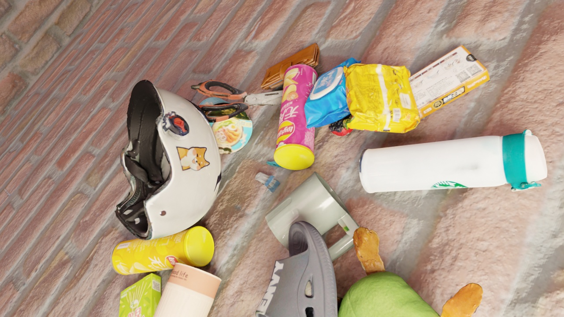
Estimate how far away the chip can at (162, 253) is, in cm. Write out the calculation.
Edge pixels: (111, 264), (214, 243)
Actual size parallel to the image plane ~ 19.9 cm
Size in the image = sqrt((214 - 111)**2 + (264 - 243)**2) = 105 px
Focal length ~ 400 px
Distance from the camera = focal length * actual size / size in the image = 400 * 19.9 / 105 = 75.8 cm
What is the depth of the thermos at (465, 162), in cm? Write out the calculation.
Edge pixels: (359, 178), (544, 156)
Actual size parallel to the image plane ~ 24.9 cm
Size in the image = sqrt((544 - 359)**2 + (178 - 156)**2) = 186 px
Distance from the camera = focal length * actual size / size in the image = 400 * 24.9 / 186 = 53.5 cm
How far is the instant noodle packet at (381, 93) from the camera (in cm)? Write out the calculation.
Edge pixels: (344, 121), (419, 121)
Actual size parallel to the image plane ~ 11.8 cm
Size in the image = 419 - 344 = 75 px
Distance from the camera = focal length * actual size / size in the image = 400 * 11.8 / 75 = 62.9 cm
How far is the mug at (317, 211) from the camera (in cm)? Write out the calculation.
Edge pixels: (288, 196), (340, 255)
Actual size parallel to the image plane ~ 12.0 cm
Size in the image = sqrt((340 - 288)**2 + (255 - 196)**2) = 79 px
Distance from the camera = focal length * actual size / size in the image = 400 * 12.0 / 79 = 60.8 cm
